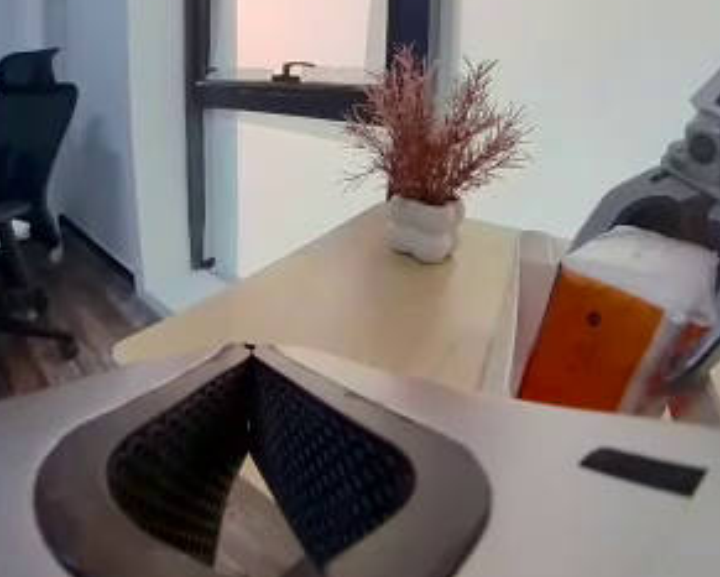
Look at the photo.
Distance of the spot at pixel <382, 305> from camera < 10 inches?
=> No
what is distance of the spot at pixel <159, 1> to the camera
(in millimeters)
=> Roughly 931 millimeters
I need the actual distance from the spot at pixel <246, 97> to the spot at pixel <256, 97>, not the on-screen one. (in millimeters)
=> Roughly 48 millimeters
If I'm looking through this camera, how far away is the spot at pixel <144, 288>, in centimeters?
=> Roughly 149.4 centimeters
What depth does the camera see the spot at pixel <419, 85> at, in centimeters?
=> Roughly 48.9 centimeters
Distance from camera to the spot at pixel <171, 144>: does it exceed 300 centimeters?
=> No
